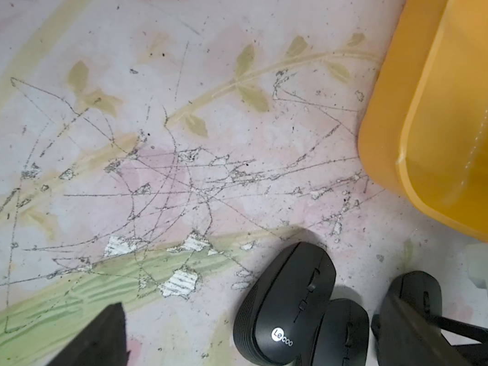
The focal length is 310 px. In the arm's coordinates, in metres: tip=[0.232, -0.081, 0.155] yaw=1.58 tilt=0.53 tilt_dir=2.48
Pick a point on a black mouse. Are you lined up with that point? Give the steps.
Black mouse: at (281, 309)
Going straight down, the gripper lands at: (190, 209)
Gap right in the picture: about 0.061 m
Gap up in the picture: about -0.070 m
Picture right, in the arm's axes = (cos(yaw), sin(yaw)) = (cos(1.58), sin(1.58)) = (-0.009, 1.000)
Picture up, in the arm's axes = (-sin(yaw), cos(yaw)) = (-1.000, -0.009)
Move = gap right * picture right + gap up * picture up = 0.061 * (-0.009, 1.000) + (-0.070) * (-1.000, -0.009) = (0.069, 0.062) m
Target = tip + move = (0.232, -0.081) + (0.069, 0.062) = (0.301, -0.019) m
Distance to move = sqrt(0.069^2 + 0.062^2) = 0.093 m
Lined up (within 0.02 m)? 0.093 >= 0.02, so no
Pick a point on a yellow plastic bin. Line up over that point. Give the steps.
Yellow plastic bin: at (486, 63)
Going straight down, the gripper lands at: (190, 209)
Gap right in the picture: about 0.295 m
Gap up in the picture: about 0.116 m
Picture right, in the arm's axes = (cos(yaw), sin(yaw)) = (cos(1.58), sin(1.58)) = (-0.009, 1.000)
Picture up, in the arm's axes = (-sin(yaw), cos(yaw)) = (-1.000, -0.009)
Move = gap right * picture right + gap up * picture up = 0.295 * (-0.009, 1.000) + 0.116 * (-1.000, -0.009) = (-0.119, 0.294) m
Target = tip + move = (0.232, -0.081) + (-0.119, 0.294) = (0.113, 0.213) m
Distance to move = sqrt((-0.119)^2 + 0.294^2) = 0.317 m
Lined up before moving (within 0.02 m)? 0.317 >= 0.02, so no
